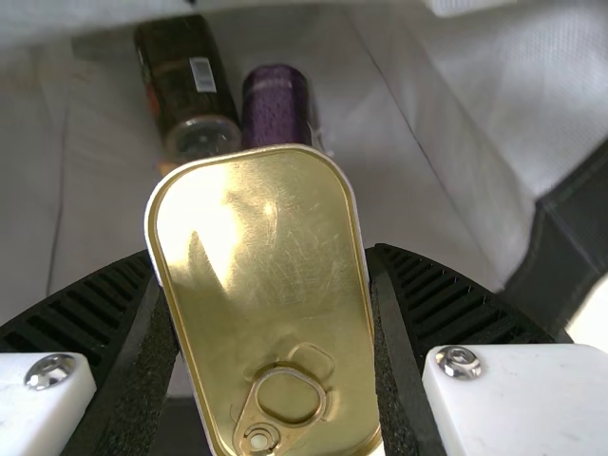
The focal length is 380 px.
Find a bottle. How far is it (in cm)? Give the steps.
Pixel: (190, 85)
Endpoints: (147, 98), (225, 78)
Apparent size = sqrt((225 - 147)^2 + (98 - 78)^2) = 81 px
True size ≈ 6.2 cm
Distance = focal length * true size / apparent size = 380 * 6.2 / 81 = 29.1 cm
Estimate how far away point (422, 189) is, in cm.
30.6
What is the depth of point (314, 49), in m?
0.369
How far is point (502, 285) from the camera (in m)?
0.272
